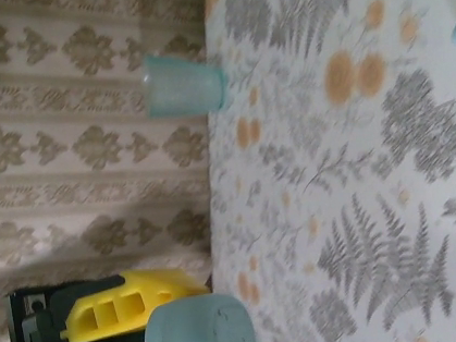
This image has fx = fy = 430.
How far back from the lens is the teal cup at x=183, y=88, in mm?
535 millimeters
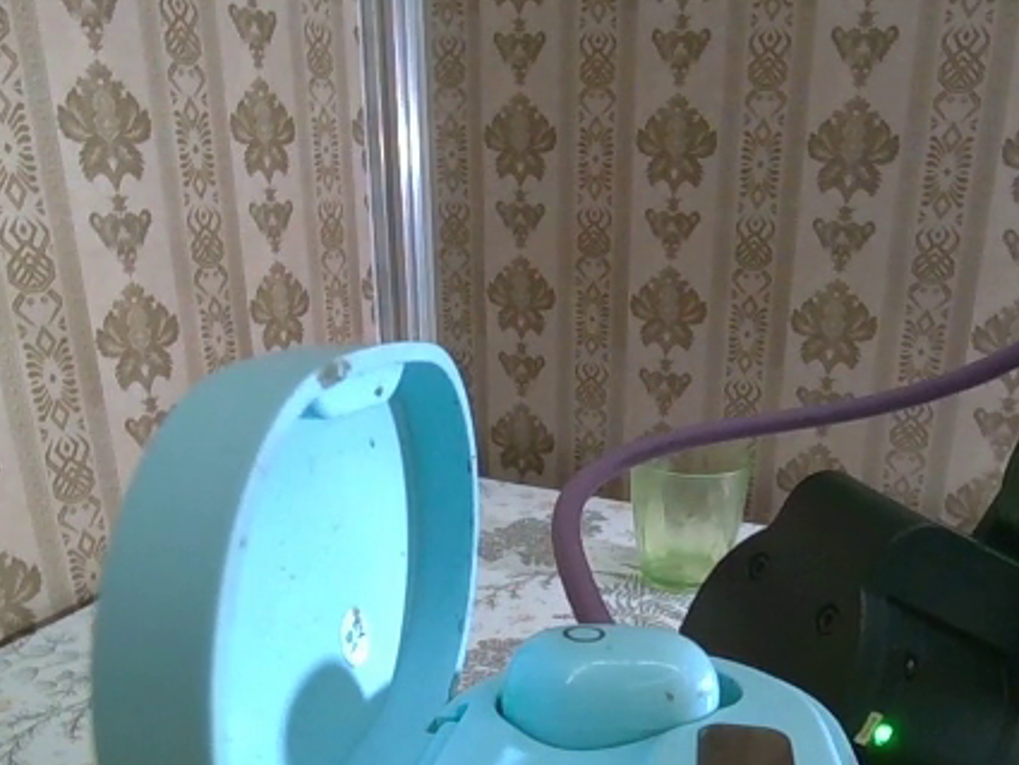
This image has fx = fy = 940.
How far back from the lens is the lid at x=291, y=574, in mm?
88 millimeters
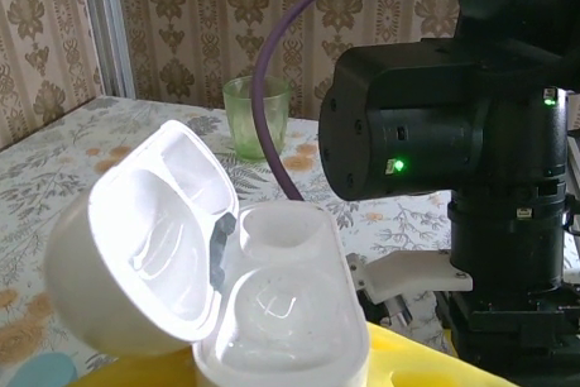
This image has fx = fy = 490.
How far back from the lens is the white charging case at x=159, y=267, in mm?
63 millimeters
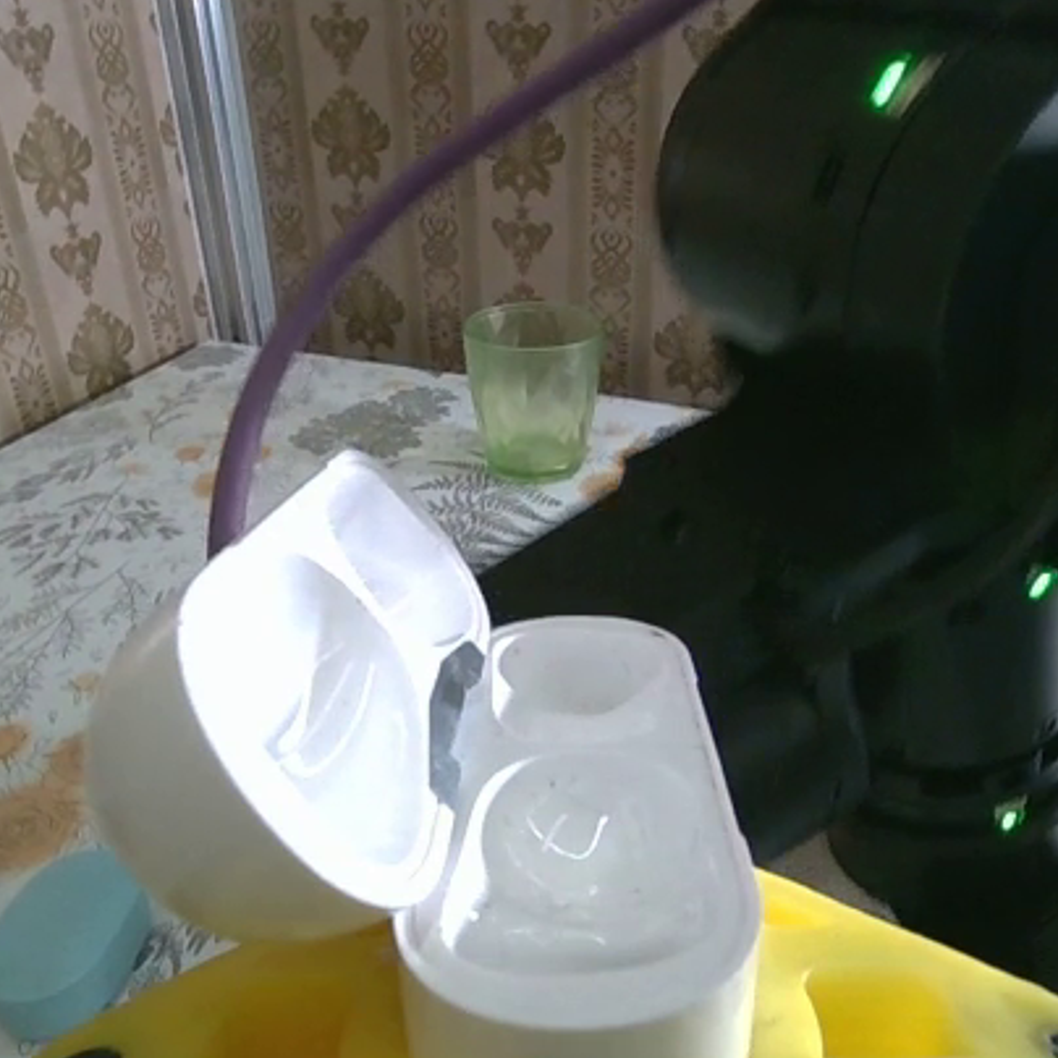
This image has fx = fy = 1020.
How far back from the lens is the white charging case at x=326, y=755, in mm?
62 millimeters
